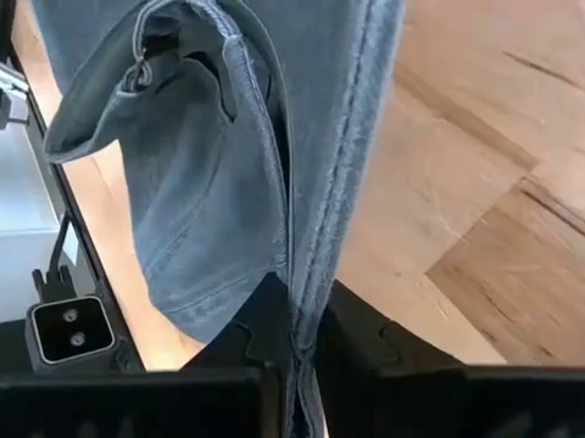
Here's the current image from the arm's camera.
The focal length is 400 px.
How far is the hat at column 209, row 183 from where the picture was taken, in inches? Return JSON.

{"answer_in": 6.1}

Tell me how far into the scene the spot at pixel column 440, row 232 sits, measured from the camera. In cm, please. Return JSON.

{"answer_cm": 12.1}

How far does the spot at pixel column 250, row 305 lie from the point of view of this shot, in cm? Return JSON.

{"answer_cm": 8.1}

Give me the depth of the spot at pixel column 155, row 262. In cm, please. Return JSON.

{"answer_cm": 17.4}

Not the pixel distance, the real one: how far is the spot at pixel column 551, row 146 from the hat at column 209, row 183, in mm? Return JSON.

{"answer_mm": 110}

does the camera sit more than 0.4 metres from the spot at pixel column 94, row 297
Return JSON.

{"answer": false}

